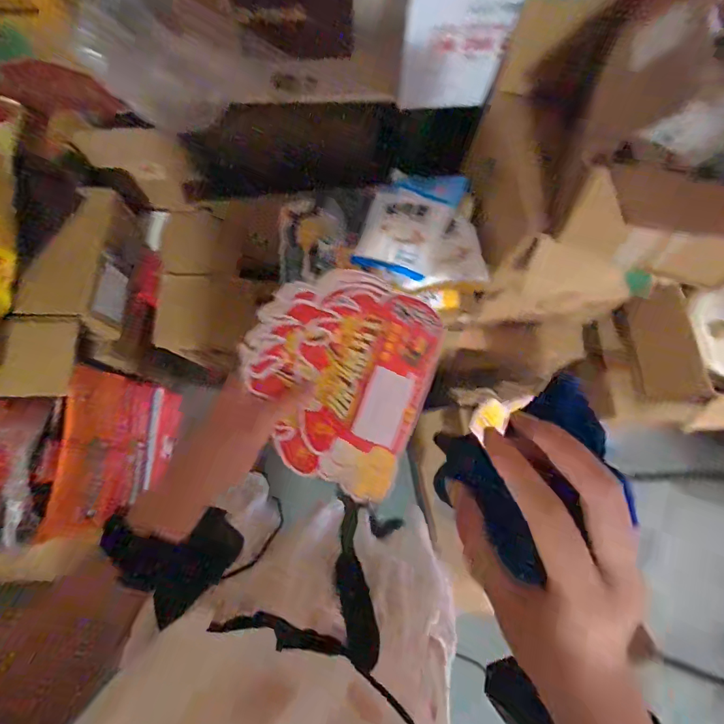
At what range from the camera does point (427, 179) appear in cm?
75.4

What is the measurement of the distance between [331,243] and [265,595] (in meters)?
0.61

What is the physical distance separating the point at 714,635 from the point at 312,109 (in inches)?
59.15

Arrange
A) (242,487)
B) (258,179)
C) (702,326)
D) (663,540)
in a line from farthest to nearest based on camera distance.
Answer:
(663,540)
(702,326)
(258,179)
(242,487)

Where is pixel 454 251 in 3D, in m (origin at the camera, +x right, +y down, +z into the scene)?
(0.161, -0.198, 0.747)

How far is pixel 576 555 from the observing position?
19.6cm

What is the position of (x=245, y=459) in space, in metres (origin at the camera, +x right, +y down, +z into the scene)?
(-0.096, 0.077, 0.370)

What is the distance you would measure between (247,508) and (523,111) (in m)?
0.73

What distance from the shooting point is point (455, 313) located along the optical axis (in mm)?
865

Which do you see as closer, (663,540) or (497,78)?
(497,78)

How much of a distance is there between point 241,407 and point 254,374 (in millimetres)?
29

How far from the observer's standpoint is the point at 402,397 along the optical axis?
43.1 cm

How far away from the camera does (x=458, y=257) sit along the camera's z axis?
0.75 m

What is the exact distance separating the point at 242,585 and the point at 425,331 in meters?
0.27

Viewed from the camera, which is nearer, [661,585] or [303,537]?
[303,537]

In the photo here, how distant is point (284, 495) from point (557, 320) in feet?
3.41

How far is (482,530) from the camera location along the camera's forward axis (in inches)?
8.91

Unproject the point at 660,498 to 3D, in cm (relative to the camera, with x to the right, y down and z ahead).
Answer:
(79.1, 35.3, 120.1)

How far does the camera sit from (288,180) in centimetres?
79.9

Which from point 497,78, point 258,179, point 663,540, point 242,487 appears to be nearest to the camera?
point 242,487

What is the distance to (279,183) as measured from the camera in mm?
796

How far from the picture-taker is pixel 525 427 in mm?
216
